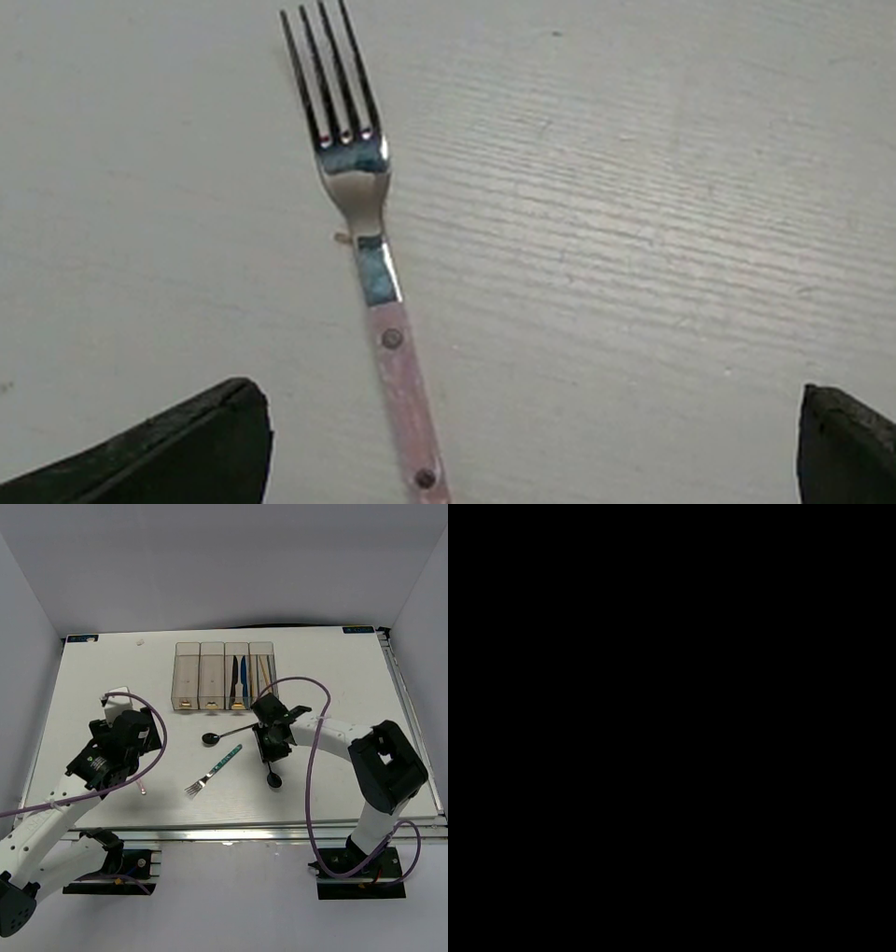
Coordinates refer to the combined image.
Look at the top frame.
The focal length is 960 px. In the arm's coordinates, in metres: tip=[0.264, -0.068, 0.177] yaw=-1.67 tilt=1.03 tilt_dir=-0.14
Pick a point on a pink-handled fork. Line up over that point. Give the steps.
Pink-handled fork: at (400, 409)
Where the gripper would land: (510, 419)
Gap right in the image ≈ -0.035 m
Gap up in the image ≈ 0.003 m
Image right, in the arm's axes = (cos(yaw), sin(yaw)) = (cos(-1.67), sin(-1.67)) = (-0.099, -0.995)
Image up, in the arm's axes = (-sin(yaw), cos(yaw)) = (0.995, -0.099)
Move = gap right · image right + gap up · image up = -0.035 · (-0.099, -0.995) + 0.003 · (0.995, -0.099) = (0.006, 0.035) m
Goal = tip + move = (0.264, -0.068) + (0.006, 0.035) = (0.270, -0.033) m
Length of the move = √(0.006² + 0.035²) = 0.036 m
Lined up already (within 0.02 m)? 0.036 ≥ 0.02, so no
